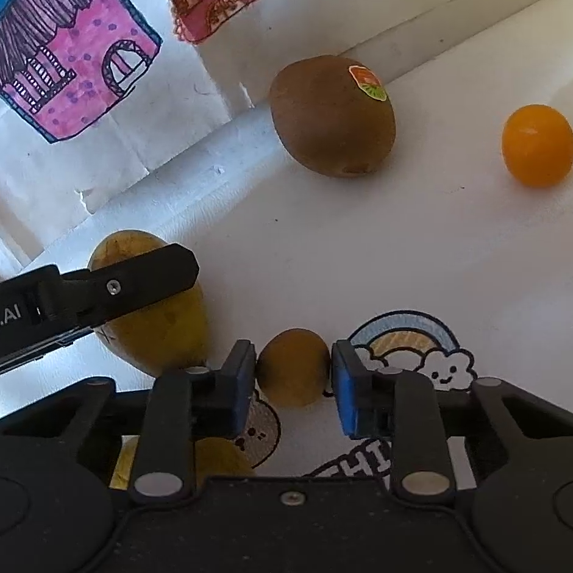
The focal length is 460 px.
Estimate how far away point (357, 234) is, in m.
0.203
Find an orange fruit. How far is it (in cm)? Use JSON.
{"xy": [536, 138], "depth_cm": 16.2}
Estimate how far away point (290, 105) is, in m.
0.200
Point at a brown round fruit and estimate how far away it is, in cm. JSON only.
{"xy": [333, 116], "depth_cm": 19.2}
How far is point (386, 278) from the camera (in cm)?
18.6
